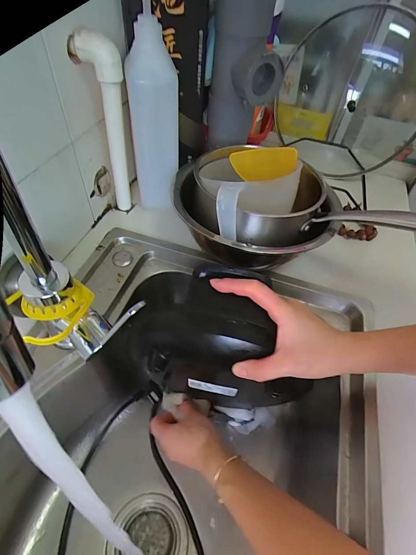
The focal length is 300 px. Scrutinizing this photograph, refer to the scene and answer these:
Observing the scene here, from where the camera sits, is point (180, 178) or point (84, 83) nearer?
point (84, 83)

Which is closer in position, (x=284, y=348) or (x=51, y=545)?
(x=284, y=348)

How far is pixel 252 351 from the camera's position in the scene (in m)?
0.30

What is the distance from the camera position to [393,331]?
1.018ft

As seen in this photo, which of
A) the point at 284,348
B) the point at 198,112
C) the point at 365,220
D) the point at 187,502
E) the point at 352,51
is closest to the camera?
the point at 284,348

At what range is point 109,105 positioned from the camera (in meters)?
0.41

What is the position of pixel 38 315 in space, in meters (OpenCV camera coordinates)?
(-0.173, 0.038, 0.303)

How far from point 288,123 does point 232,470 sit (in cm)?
65.3

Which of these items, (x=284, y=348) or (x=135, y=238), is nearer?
(x=284, y=348)

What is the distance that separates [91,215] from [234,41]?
330mm

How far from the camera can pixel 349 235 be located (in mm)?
529

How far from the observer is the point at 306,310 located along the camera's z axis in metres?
0.31

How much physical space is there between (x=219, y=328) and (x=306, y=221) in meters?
0.20

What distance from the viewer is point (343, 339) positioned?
305mm

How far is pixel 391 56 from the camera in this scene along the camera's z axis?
62.5 centimetres

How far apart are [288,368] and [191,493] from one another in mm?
298

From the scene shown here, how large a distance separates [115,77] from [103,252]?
24.0 cm

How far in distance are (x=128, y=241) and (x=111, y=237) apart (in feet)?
0.09

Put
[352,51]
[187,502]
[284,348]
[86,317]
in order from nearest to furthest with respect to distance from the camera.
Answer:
[284,348] < [86,317] < [187,502] < [352,51]

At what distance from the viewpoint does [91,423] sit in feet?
1.56

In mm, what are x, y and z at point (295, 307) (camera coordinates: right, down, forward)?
(90, 31, 309)

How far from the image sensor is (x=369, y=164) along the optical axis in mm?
668

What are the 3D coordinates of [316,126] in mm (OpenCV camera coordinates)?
(238, -329, 651)
